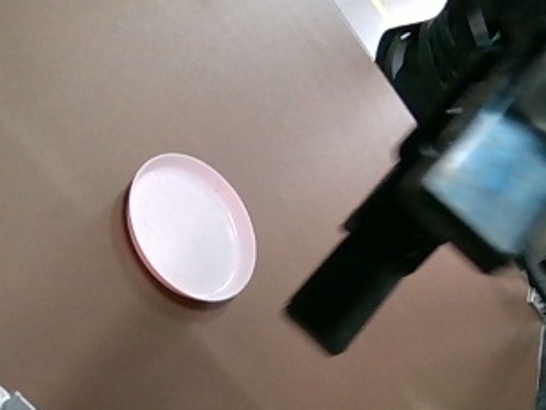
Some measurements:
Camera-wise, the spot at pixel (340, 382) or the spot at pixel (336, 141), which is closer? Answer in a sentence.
In the comparison between the spot at pixel (340, 382) and the spot at pixel (336, 141), the closer to the camera is the spot at pixel (340, 382).
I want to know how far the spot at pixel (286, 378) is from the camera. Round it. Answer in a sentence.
The camera sees the spot at pixel (286, 378) at a depth of 86cm.
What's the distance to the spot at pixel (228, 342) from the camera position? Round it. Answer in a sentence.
The distance between the lens and the spot at pixel (228, 342) is 81cm.
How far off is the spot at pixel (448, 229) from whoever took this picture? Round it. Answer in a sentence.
The distance between the lens and the spot at pixel (448, 229) is 20cm.
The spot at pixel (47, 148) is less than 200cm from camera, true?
Yes.
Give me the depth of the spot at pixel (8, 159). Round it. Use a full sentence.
The distance from the camera to the spot at pixel (8, 159) comes out to 71cm.
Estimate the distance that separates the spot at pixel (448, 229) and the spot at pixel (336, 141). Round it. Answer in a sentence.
The segment joining the spot at pixel (448, 229) and the spot at pixel (336, 141) has a length of 99cm.
